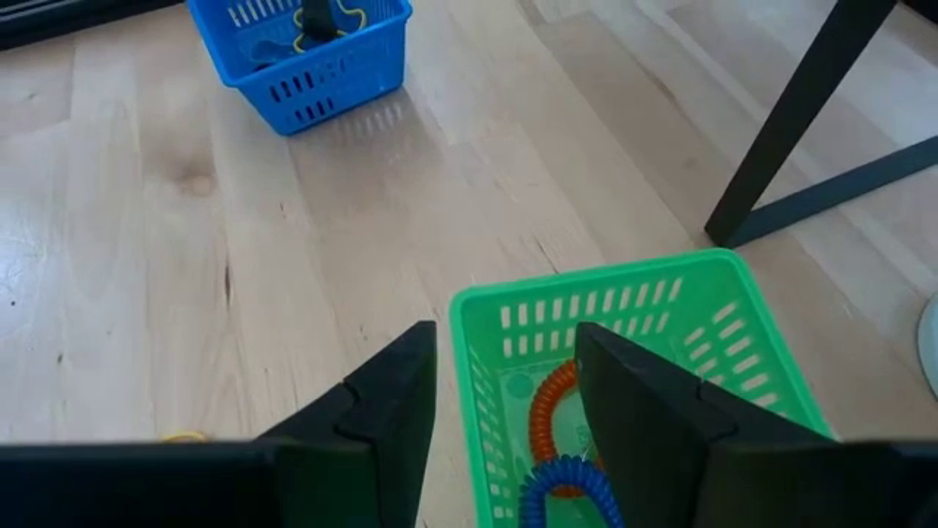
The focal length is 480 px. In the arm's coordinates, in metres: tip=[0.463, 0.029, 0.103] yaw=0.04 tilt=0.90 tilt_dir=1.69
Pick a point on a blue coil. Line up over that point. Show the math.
Blue coil: pixel (567, 470)
Going straight down, the gripper lands at: (517, 436)
Error right in the image ≈ 0.018 m
Error up in the image ≈ -0.017 m
Image right, in the arm's axes = (cos(yaw), sin(yaw)) = (cos(0.04), sin(0.04)) = (0.999, 0.040)
Image up, in the arm's axes = (-sin(yaw), cos(yaw)) = (-0.040, 0.999)
Move = error right × image right + error up × image up = 0.018 × (0.999, 0.040) + (-0.017) × (-0.040, 0.999) = (0.019, -0.016) m
Target = tip + move = (0.463, 0.029) + (0.019, -0.016) = (0.482, 0.013) m
Length of the move = √(0.019² + (-0.016)²) = 0.025 m
Lined up to begin with (within 0.02 m)? 0.025 ≥ 0.02, so no
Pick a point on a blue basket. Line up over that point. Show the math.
Blue basket: pixel (314, 82)
Going straight down, the gripper lands at: (517, 436)
Error right in the image ≈ -0.108 m
Error up in the image ≈ 0.193 m
Image right, in the arm's axes = (cos(yaw), sin(yaw)) = (cos(0.04), sin(0.04)) = (0.999, 0.040)
Image up, in the arm's axes = (-sin(yaw), cos(yaw)) = (-0.040, 0.999)
Move = error right × image right + error up × image up = -0.108 × (0.999, 0.040) + 0.193 × (-0.040, 0.999) = (-0.116, 0.188) m
Target = tip + move = (0.463, 0.029) + (-0.116, 0.188) = (0.347, 0.217) m
Length of the move = √((-0.116)² + 0.188²) = 0.221 m
Lined up to begin with (within 0.02 m)? 0.221 ≥ 0.02, so no
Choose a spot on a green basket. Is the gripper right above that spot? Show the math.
Green basket: pixel (682, 302)
Going straight down, the gripper lands at: (517, 436)
Error right in the image ≈ 0.072 m
Error up in the image ≈ 0.047 m
Image right, in the arm's axes = (cos(yaw), sin(yaw)) = (cos(0.04), sin(0.04)) = (0.999, 0.040)
Image up, in the arm's axes = (-sin(yaw), cos(yaw)) = (-0.040, 0.999)
Move = error right × image right + error up × image up = 0.072 × (0.999, 0.040) + 0.047 × (-0.040, 0.999) = (0.070, 0.050) m
Target = tip + move = (0.463, 0.029) + (0.070, 0.050) = (0.533, 0.079) m
Length of the move = √(0.070² + 0.050²) = 0.086 m
Lined up (within 0.02 m)? 0.086 ≥ 0.02, so no
